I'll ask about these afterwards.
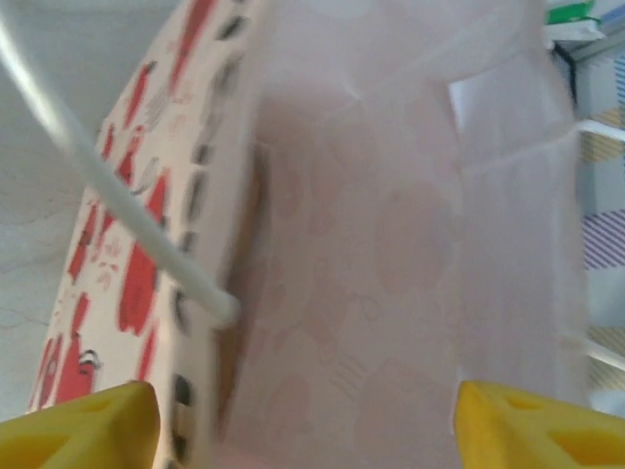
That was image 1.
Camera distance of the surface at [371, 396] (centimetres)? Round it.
22 cm

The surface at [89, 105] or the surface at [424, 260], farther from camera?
The surface at [89, 105]

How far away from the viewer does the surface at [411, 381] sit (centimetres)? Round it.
21 cm

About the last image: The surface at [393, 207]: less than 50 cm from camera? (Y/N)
Y

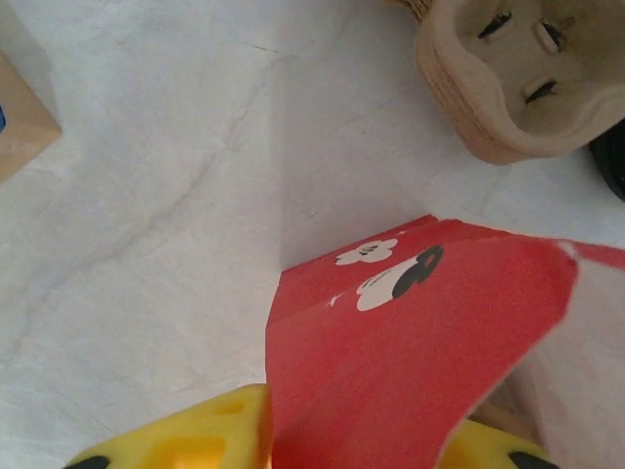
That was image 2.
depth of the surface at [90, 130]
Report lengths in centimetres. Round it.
30 cm

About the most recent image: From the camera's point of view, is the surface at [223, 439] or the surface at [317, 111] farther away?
The surface at [317, 111]

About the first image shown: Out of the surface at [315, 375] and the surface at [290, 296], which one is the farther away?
The surface at [290, 296]

